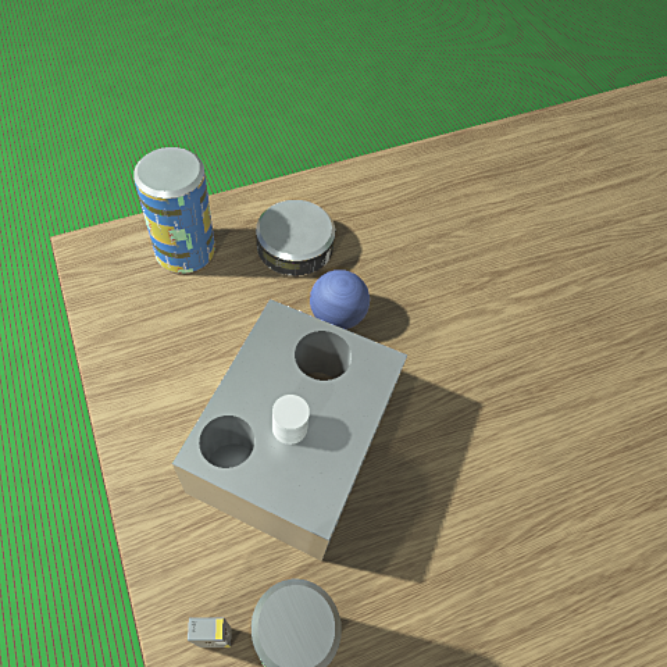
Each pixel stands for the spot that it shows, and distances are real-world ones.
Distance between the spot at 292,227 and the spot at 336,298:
11 cm
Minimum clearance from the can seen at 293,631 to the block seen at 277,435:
4 cm
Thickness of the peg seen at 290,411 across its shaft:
3 cm
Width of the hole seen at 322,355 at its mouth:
5 cm
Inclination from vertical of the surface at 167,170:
90 degrees
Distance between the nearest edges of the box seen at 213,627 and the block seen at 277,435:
8 cm
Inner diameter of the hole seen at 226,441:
4 cm
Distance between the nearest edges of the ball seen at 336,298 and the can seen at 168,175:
12 cm
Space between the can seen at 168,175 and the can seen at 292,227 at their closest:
5 cm
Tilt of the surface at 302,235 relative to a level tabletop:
0 degrees
